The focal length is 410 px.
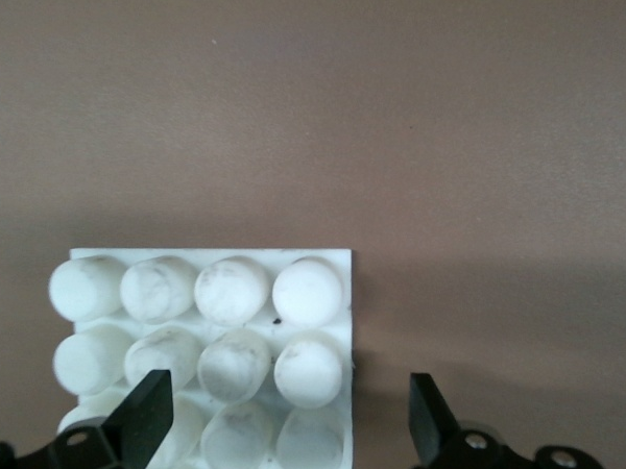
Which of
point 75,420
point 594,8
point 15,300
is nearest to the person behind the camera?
point 594,8

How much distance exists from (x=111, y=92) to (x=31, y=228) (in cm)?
7.5

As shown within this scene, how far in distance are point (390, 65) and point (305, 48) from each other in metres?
0.036

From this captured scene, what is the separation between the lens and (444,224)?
166 mm

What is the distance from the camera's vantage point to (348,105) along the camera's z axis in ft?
0.551

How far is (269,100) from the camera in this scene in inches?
6.79

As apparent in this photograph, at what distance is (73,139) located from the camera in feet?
0.610

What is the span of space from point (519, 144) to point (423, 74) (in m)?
0.048

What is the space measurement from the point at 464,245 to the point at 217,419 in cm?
12.6

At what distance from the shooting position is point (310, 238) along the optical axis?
17.5 centimetres

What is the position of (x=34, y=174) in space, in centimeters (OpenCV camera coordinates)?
(-13.0, -2.8, 19.0)

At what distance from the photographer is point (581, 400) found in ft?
0.536

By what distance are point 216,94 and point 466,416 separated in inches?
6.93

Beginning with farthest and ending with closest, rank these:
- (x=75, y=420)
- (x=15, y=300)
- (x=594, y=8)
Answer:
(x=15, y=300)
(x=75, y=420)
(x=594, y=8)

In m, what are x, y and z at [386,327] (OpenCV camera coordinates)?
(0.032, 0.040, 0.173)

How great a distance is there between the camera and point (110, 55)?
0.593 feet

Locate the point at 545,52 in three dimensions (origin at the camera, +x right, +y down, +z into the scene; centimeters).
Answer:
(9.2, -7.2, 15.6)

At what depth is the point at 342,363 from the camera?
6.78 inches

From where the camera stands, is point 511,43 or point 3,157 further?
point 3,157

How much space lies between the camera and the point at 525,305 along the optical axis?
0.164 m

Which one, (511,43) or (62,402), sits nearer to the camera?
(511,43)

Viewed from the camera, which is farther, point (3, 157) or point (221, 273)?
point (3, 157)

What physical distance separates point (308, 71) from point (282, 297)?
0.095 meters
